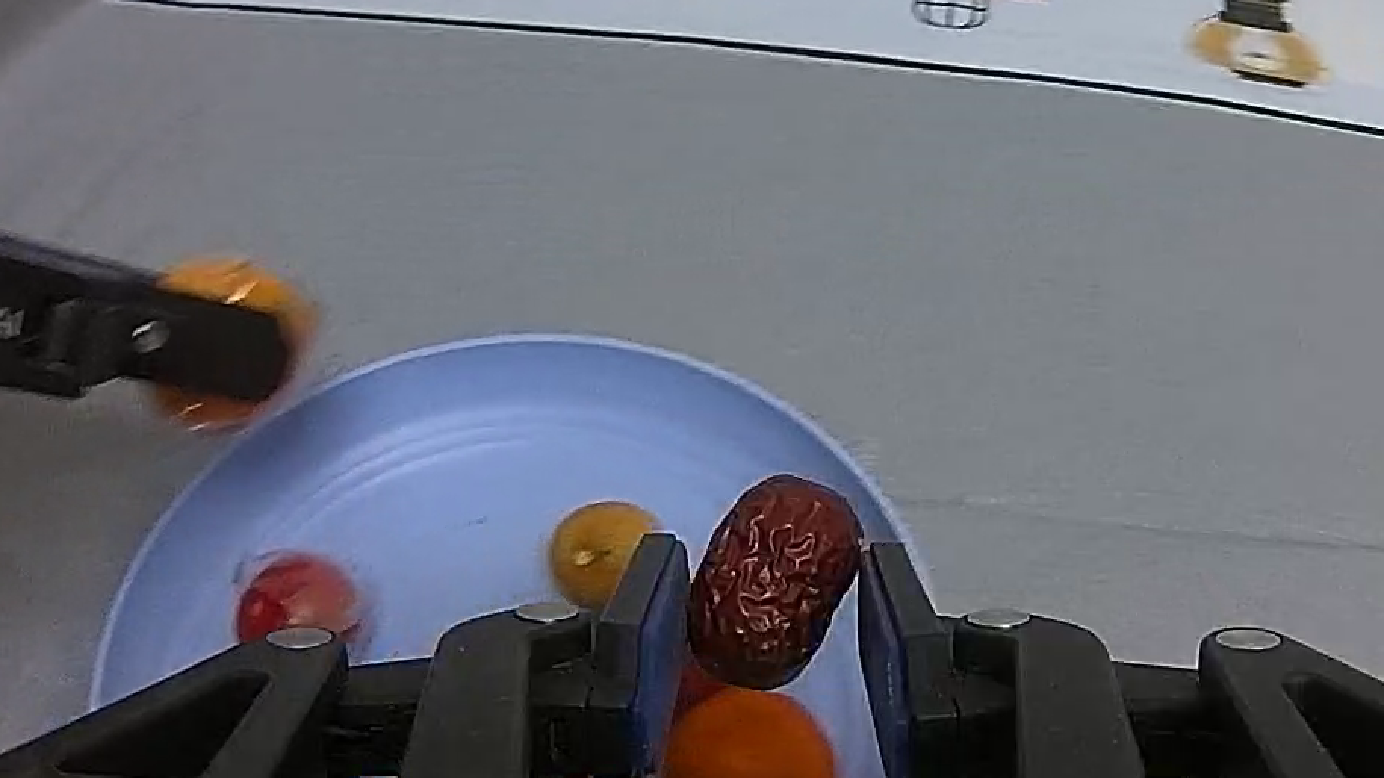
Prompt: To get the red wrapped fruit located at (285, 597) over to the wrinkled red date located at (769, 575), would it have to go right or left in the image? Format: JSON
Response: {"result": "right"}

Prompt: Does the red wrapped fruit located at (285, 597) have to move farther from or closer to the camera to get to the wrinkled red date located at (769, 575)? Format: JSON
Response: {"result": "closer"}

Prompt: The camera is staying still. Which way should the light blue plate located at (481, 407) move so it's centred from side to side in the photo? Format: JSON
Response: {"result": "right"}

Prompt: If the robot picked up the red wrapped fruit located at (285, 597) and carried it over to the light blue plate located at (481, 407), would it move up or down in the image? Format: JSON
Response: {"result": "up"}

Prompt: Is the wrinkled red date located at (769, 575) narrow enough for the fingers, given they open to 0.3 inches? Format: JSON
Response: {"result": false}

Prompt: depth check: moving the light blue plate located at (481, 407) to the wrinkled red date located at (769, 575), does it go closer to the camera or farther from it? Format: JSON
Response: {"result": "closer"}

